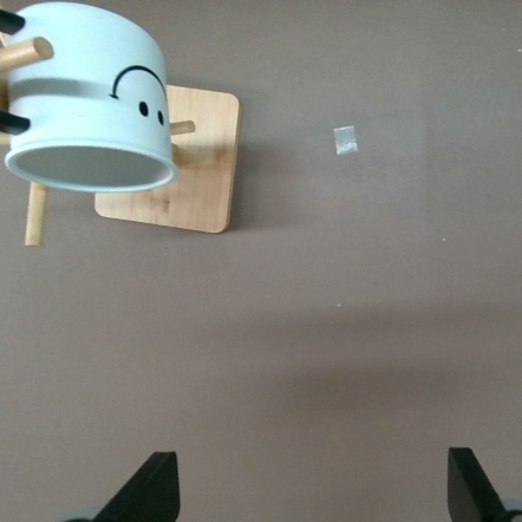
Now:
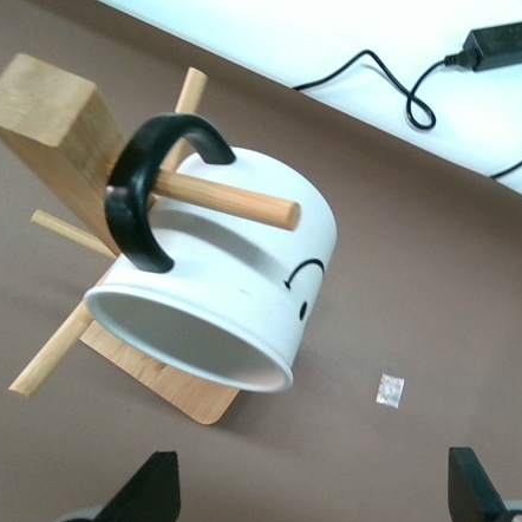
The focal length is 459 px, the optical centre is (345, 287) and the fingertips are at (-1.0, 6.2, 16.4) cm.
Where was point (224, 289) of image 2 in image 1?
[68, 120]
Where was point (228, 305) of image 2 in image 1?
[76, 128]
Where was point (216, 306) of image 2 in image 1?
[71, 133]
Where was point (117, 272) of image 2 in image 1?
[12, 143]
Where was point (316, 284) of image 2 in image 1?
[147, 84]
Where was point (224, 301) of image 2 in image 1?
[73, 127]
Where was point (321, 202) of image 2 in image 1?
[112, 18]
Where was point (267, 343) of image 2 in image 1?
[125, 142]
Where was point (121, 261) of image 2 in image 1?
[10, 137]
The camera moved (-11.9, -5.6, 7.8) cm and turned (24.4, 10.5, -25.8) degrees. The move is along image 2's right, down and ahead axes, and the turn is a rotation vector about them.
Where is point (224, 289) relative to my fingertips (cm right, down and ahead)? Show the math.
In image 1: (68, 120)
Lens distortion: small
Without the rotation = (68, 120) rotated by (-24.4, -10.5, 25.8) degrees = (45, 189)
Disparity in x = 45 - 224 = -179 px
Pixels from centre = 45 - 345 = -300 px
Depth = (focal length * move right - pixels from centre * move ahead) / disparity = (459 * (-11.9) - (-300) * 7.8) / (-179) = (-5462.1 - (-2340)) / (-179) = -3122.1 / (-179) = 17.4 cm
Right of the camera = (x - centre x) * depth / focal length = (224 - 345) * 17.4 / 459 = -4.6 cm
Down from the camera = (y - centre y) * depth / focal length = (289 - 287) * 17.4 / 459 = 0.1 cm
Offset = (right, down, depth) - fingertips = (-4.6, 0.1, 17.4) - (-1.0, 6.2, 16.4) = (-3.6, -6.1, 1.0) cm
Would the fingertips close on that exact spot? no
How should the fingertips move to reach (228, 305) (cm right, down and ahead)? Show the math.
In image 1: (76, 128)
Lens distortion: small
Without the rotation = (76, 128) rotated by (-24.4, -10.5, 25.8) degrees = (47, 198)
Disparity in x = 47 - 228 = -181 px
Pixels from centre = 47 - 345 = -298 px
Depth = (focal length * move right - pixels from centre * move ahead) / disparity = (459 * (-11.9) - (-298) * 7.8) / (-181) = (-5462.1 - (-2324.4)) / (-181) = -3137.7 / (-181) = 17.3 cm
Right of the camera = (x - centre x) * depth / focal length = (228 - 345) * 17.3 / 459 = -4.4 cm
Down from the camera = (y - centre y) * depth / focal length = (305 - 287) * 17.3 / 459 = 0.7 cm
Offset = (right, down, depth) - fingertips = (-4.4, 0.7, 17.3) - (-1.0, 6.2, 16.4) = (-3.4, -5.5, 0.9) cm
Would the fingertips close on that exact spot? no
